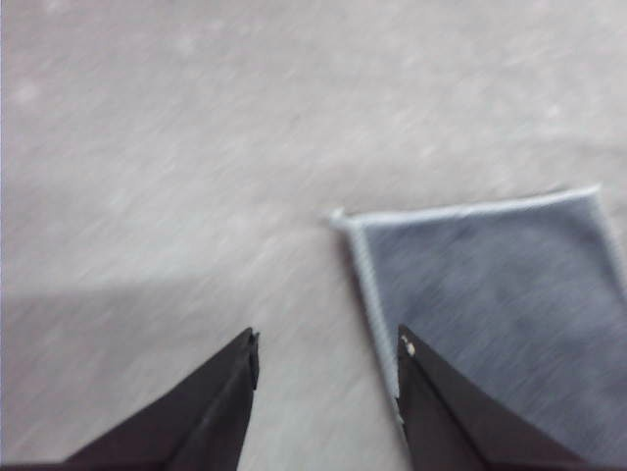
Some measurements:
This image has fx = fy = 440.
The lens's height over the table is 24.1 centimetres.
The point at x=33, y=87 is 0.0 centimetres above the table.
